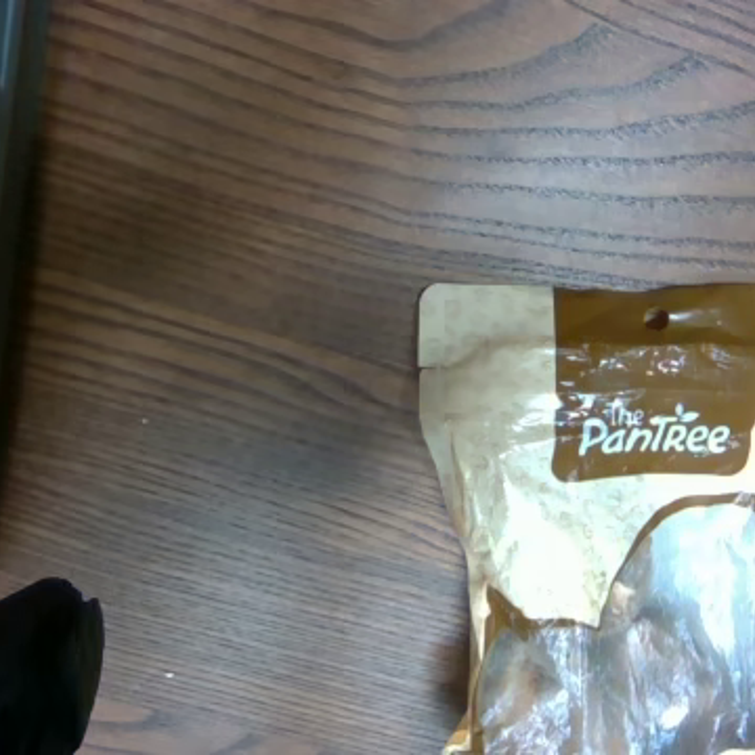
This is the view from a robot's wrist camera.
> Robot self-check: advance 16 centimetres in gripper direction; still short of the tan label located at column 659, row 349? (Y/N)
N
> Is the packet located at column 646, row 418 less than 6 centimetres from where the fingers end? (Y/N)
N
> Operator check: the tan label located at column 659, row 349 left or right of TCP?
right
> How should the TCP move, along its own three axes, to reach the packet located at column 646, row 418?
right: 7.5 centimetres, down: 3.5 centimetres, forward: 11.9 centimetres
